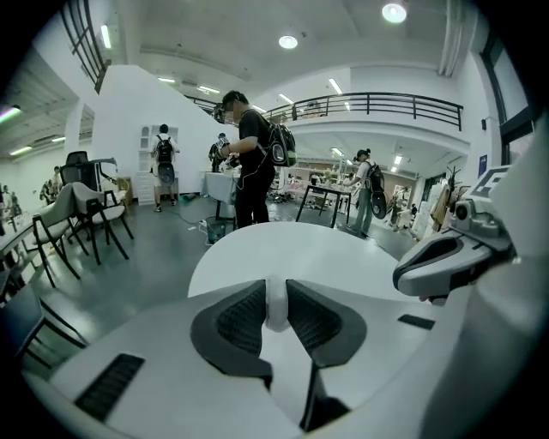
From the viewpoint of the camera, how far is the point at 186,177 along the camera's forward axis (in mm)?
3326

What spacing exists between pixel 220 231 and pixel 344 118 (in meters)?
4.494

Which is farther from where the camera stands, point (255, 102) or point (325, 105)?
point (255, 102)

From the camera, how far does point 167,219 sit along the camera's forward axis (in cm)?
186.3

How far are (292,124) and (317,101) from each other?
155.6 centimetres

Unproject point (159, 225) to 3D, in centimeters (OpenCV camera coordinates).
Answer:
(-179.7, 13.7, 164.8)

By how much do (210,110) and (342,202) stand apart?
681.2 centimetres

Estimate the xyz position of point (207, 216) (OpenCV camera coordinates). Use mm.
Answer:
(-1248, 2, 2250)

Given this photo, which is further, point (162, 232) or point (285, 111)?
point (285, 111)

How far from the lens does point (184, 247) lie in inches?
51.21

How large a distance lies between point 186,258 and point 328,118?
497.7 centimetres

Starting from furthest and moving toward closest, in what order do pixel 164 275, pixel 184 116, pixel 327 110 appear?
1. pixel 327 110
2. pixel 184 116
3. pixel 164 275

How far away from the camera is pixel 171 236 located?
57.17 inches

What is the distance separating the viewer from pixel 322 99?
3.854 m

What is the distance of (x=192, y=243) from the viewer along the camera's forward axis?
1.408 meters

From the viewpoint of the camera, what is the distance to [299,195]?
4907 millimetres

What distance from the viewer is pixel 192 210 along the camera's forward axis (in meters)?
2.438

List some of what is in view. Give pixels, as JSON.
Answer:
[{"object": "backpack", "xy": [281, 146]}]
